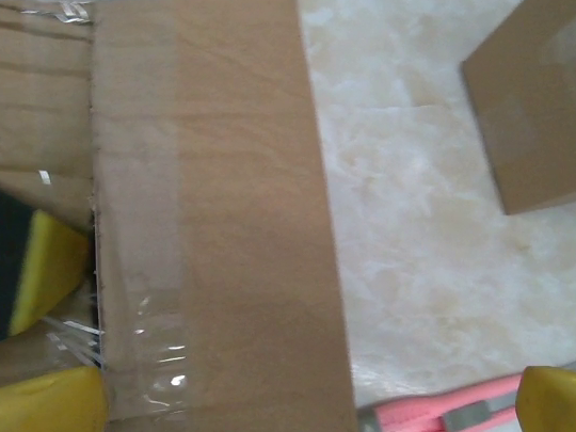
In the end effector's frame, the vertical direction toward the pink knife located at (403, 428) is down.
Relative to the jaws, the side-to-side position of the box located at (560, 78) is 0.153 m right.
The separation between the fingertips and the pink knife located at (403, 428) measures 0.218 m.
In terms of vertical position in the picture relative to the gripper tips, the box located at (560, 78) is further up.
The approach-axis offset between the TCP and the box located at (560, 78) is 0.200 m.
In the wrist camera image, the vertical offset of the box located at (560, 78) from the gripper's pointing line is 0.045 m up.
